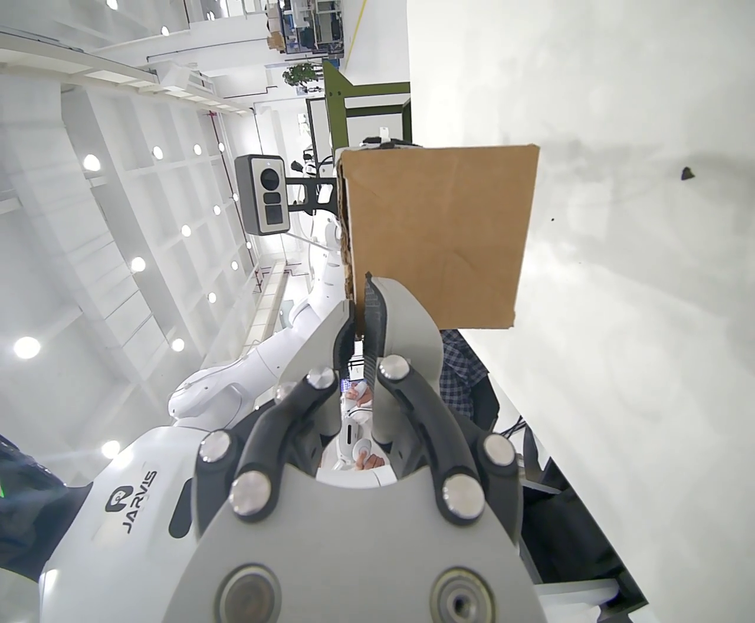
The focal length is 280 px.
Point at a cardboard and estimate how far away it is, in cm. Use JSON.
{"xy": [439, 221], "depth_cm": 13.0}
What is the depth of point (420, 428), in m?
0.07
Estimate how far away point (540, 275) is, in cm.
29.4
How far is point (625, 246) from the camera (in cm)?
19.5
